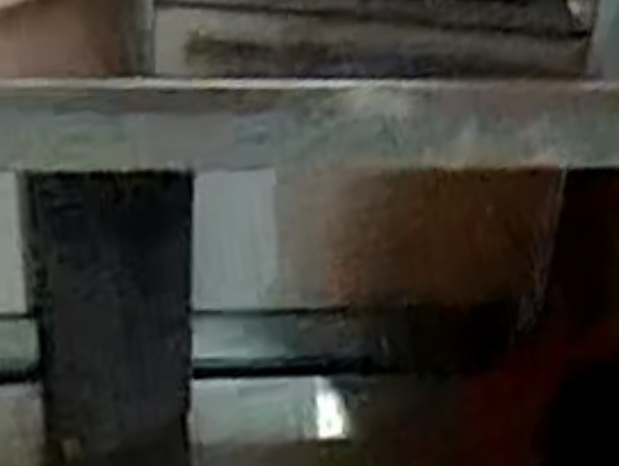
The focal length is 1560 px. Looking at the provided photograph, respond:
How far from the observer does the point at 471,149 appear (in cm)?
41.5

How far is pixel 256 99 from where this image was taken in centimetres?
39.8

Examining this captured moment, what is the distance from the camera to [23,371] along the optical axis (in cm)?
86.1

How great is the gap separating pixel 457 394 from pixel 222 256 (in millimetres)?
160

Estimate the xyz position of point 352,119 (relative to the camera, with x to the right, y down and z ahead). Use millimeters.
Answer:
(11, -29, 400)

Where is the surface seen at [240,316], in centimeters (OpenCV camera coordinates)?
(-3.7, 4.5, 84.8)

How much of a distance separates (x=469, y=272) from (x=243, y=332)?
128mm

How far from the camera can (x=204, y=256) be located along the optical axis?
80.5cm

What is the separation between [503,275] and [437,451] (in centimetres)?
10.5

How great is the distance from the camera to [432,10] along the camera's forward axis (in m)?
0.40

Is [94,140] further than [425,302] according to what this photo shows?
No

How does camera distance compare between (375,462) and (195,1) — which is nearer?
(195,1)

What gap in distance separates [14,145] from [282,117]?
6.8 centimetres

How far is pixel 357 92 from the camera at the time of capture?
15.60 inches

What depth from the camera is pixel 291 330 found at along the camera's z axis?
864mm

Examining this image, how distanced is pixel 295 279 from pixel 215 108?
446 millimetres

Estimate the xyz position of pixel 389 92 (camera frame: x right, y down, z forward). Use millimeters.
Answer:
(20, -36, 397)

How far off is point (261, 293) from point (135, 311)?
71 millimetres

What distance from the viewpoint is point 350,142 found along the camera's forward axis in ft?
1.33

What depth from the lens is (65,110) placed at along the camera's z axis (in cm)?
39.2

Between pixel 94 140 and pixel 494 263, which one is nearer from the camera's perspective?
pixel 94 140
